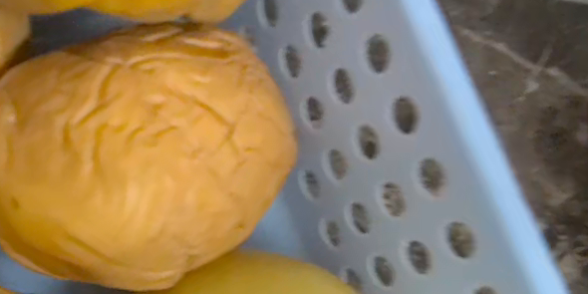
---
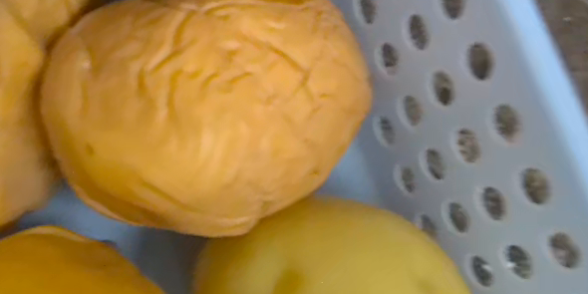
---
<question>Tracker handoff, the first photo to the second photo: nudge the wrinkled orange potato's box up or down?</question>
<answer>up</answer>
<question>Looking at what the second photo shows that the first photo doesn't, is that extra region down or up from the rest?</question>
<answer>down</answer>
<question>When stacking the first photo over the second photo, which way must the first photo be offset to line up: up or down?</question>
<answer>up</answer>
